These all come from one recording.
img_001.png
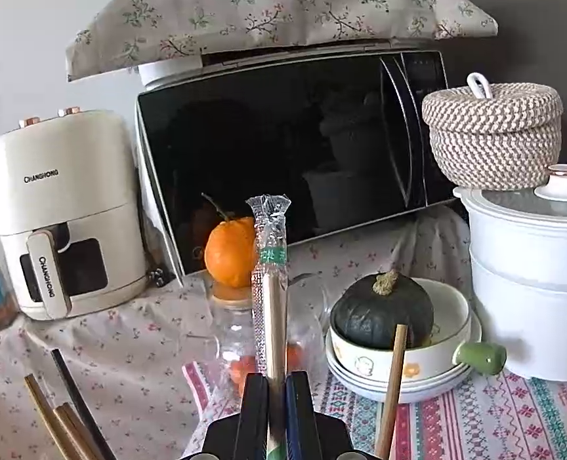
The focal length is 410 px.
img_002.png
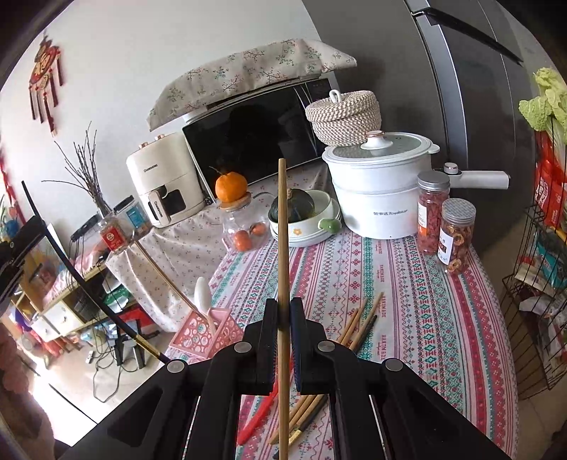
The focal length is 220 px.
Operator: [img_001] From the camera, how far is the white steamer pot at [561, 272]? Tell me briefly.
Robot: 28.5 cm or so.
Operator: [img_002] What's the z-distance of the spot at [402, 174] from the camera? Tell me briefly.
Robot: It's 30.7 cm away.
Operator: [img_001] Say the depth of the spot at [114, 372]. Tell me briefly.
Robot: Estimated at 52.7 cm.
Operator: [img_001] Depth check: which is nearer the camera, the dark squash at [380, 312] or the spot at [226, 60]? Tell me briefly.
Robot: I'd say the dark squash at [380, 312].
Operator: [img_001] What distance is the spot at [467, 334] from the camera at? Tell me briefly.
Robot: 34.9 cm or so.
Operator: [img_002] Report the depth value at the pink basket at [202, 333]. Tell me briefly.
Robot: About 30.0 cm from the camera.
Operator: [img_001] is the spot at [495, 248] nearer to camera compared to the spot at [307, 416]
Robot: No.
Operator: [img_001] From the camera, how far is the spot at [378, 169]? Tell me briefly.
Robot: About 56.5 cm.
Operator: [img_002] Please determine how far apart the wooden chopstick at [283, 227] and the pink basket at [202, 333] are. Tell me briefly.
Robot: 24.1 cm
